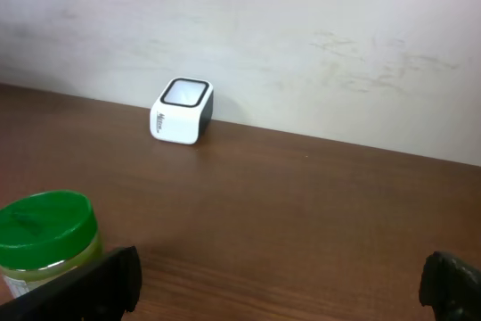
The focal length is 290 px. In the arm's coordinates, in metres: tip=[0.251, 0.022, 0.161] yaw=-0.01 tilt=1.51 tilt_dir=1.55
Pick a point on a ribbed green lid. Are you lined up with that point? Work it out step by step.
Ribbed green lid: pixel (46, 224)
Going straight down, the gripper lands: below the picture
Gap right in the picture ≈ -0.166 m
Gap up in the picture ≈ 0.099 m
Picture right, in the arm's axes = (cos(yaw), sin(yaw)) = (cos(-0.01), sin(-0.01)) = (1.000, -0.010)
Picture up, in the arm's axes = (-sin(yaw), cos(yaw)) = (0.010, 1.000)
Move = gap right × picture right + gap up × picture up = -0.166 × (1.000, -0.010) + 0.099 × (0.010, 1.000) = (-0.165, 0.101) m
Goal = tip + move = (0.251, 0.022) + (-0.165, 0.101) = (0.086, 0.123) m
Length of the move = √((-0.165)² + 0.101²) = 0.193 m
Lined up (within 0.02 m)? 0.193 ≥ 0.02, so no
